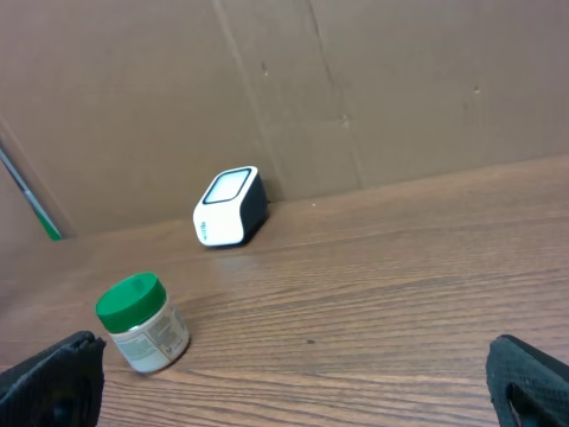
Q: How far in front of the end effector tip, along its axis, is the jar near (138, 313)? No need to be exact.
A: Roughly 9 inches
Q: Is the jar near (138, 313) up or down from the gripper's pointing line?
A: Down
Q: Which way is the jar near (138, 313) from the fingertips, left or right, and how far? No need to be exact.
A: Left 6 inches
